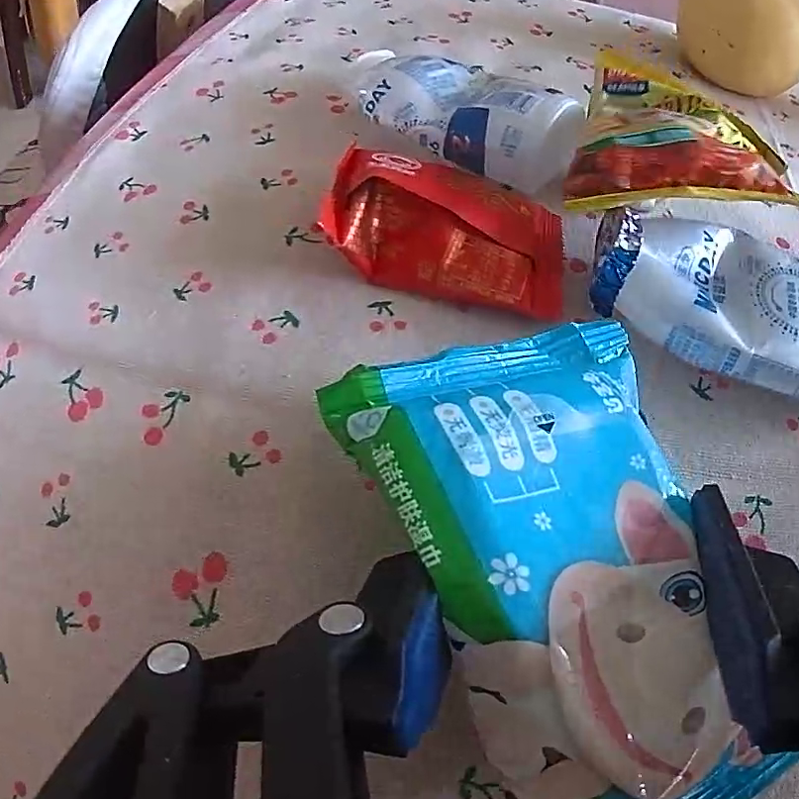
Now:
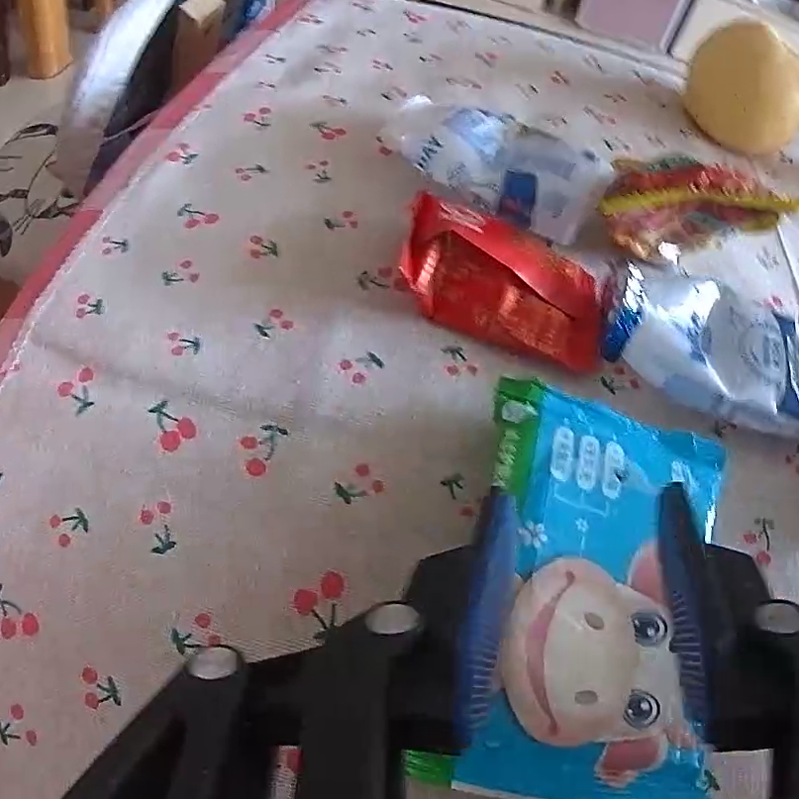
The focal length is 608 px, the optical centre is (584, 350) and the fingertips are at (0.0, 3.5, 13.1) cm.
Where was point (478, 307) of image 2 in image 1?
[422, 260]
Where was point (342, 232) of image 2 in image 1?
[277, 190]
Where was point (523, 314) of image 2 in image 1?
[472, 261]
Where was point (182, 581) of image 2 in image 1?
[71, 555]
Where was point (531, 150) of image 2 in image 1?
[490, 90]
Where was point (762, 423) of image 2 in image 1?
[786, 382]
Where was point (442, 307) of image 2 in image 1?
[382, 265]
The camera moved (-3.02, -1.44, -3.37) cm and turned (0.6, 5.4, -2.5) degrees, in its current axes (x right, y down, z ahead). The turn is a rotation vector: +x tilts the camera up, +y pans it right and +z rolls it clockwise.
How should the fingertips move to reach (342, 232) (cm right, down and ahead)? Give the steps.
In image 1: (277, 190)
Lens distortion: too large to triangulate
Depth by eye ~ 20.7 cm
Right of the camera ~ -8.9 cm
Down from the camera ~ -4.3 cm
From the fingertips = (right, down, depth) - fingertips = (-8.9, -4.3, 20.7) - (0.0, 3.5, 13.1) = (-8.9, -7.8, 7.6) cm
Between the fingers? no
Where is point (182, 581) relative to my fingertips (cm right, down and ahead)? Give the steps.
In image 1: (71, 555)
Lens distortion: too large to triangulate
Depth by eye ~ 12.0 cm
Right of the camera ~ -10.1 cm
Down from the camera ~ 5.8 cm
From the fingertips = (right, down, depth) - fingertips = (-10.1, 5.8, 12.0) - (0.0, 3.5, 13.1) = (-10.1, 2.3, -1.1) cm
Between the fingers? no
